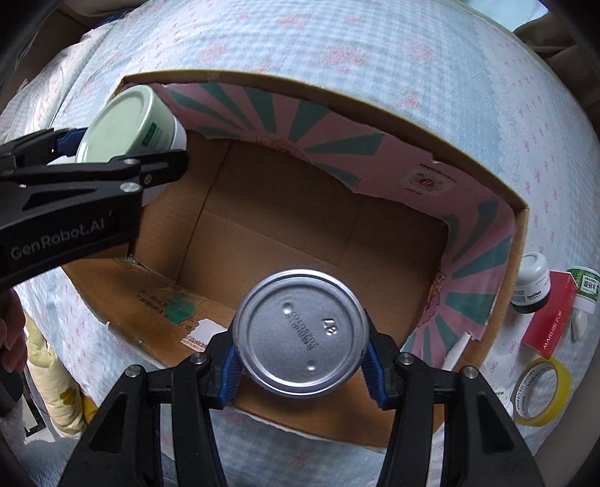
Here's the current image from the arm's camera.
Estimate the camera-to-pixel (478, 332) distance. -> Roughly 9.4 centimeters
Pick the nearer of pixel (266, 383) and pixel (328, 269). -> Pixel (266, 383)
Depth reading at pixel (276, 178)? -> Roughly 18.7 centimeters
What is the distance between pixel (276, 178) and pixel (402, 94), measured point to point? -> Roughly 15.8 centimeters
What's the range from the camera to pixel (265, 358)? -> Roughly 8.2 centimeters
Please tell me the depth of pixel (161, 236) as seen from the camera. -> Roughly 20.2 centimeters
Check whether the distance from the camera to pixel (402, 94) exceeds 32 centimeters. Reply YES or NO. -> NO
